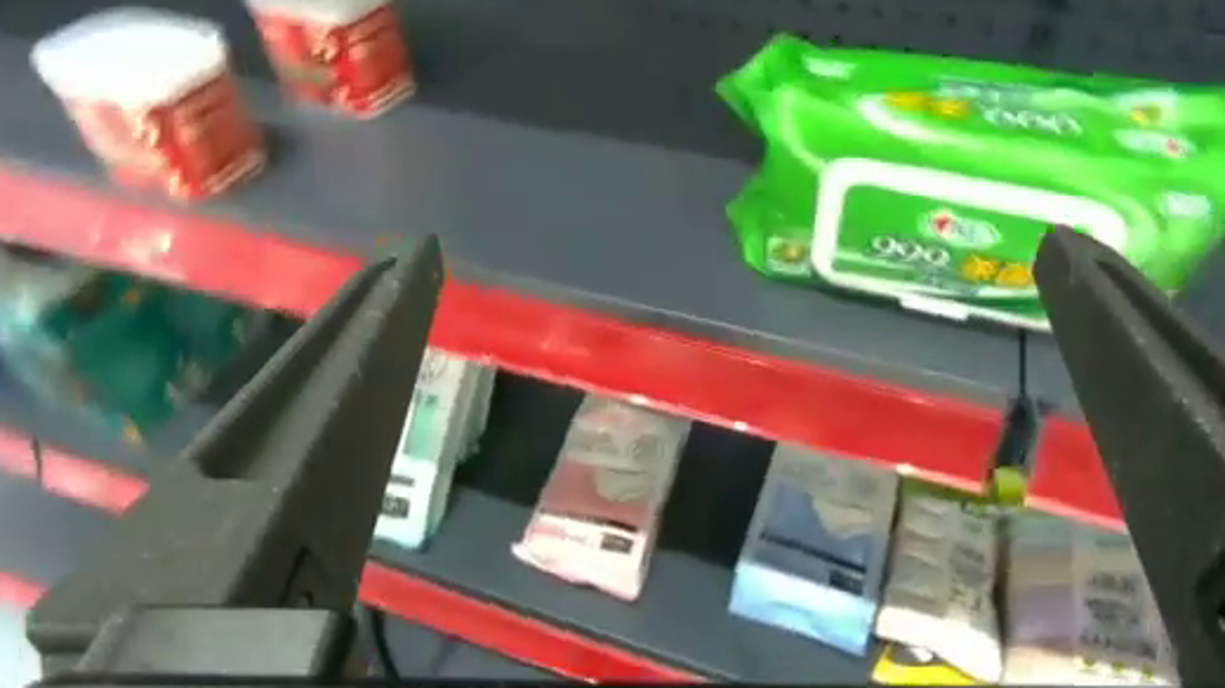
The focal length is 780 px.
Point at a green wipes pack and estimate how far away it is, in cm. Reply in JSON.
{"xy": [943, 154], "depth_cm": 30.1}
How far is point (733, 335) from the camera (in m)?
0.358
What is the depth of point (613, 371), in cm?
37.6
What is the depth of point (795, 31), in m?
0.572
